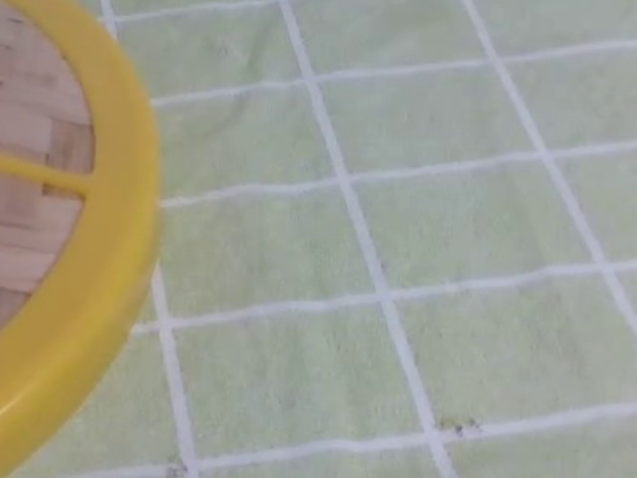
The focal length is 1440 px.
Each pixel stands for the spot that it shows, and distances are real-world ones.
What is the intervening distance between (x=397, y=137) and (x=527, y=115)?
0.032 meters

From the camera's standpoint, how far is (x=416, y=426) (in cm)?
28.3

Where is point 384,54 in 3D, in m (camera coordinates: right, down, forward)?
(0.016, -0.047, 0.375)

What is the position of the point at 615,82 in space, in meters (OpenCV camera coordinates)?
(0.071, -0.038, 0.368)

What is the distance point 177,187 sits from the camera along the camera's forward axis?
0.333 metres

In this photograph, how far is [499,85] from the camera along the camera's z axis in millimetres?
366

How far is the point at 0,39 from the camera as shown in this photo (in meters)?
0.340

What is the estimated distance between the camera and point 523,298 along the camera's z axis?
0.311 metres

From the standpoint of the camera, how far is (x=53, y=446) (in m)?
0.275

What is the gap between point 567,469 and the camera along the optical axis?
278 millimetres

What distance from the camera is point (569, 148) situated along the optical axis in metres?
0.348

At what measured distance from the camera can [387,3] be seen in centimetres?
39.2

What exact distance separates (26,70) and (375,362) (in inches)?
4.24

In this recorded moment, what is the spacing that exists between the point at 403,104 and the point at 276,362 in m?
0.092

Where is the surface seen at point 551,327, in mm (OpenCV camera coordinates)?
(47, 18, 305)
